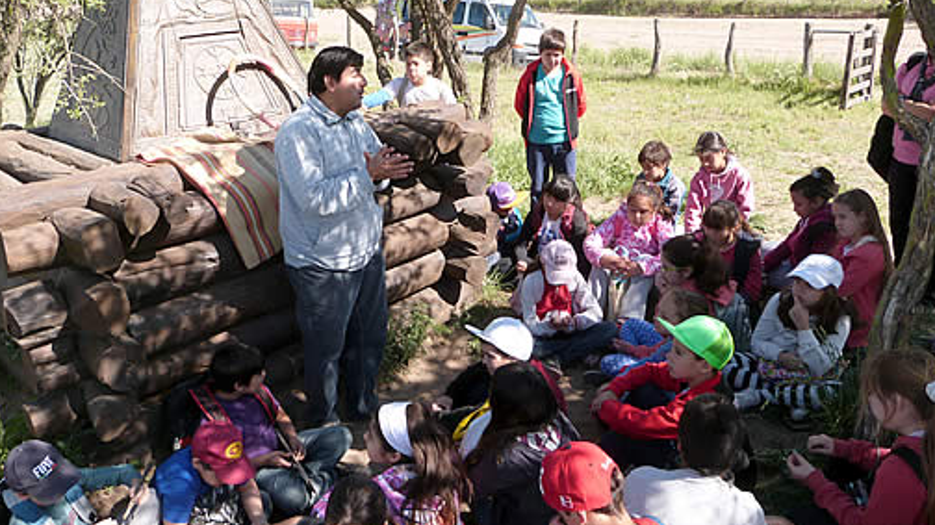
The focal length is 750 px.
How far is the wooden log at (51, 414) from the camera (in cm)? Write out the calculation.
Edge pixels: (27, 425), (81, 409)
True size ≈ 28.4 cm
Size in pixels = √((81 - 27)² + (425 - 409)²) = 56 px
Distance = focal length × true size / size in pixels = 750 × 28.4 / 56 = 380.4 cm
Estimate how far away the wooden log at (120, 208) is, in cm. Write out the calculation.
Edge pixels: (96, 185), (152, 230)
True size ≈ 35.8 cm
Size in pixels = √((152 - 96)² + (230 - 185)²) = 72 px
Distance = focal length × true size / size in pixels = 750 × 35.8 / 72 = 372.9 cm
